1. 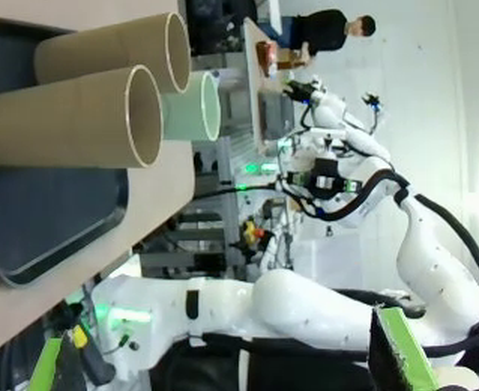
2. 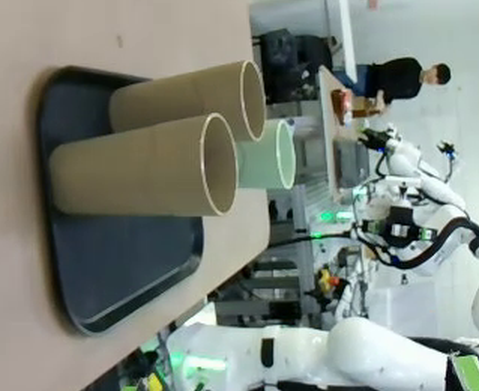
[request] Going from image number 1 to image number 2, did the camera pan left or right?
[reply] Left.
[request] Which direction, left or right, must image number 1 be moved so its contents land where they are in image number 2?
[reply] Right.
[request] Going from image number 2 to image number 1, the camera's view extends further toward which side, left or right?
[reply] Right.
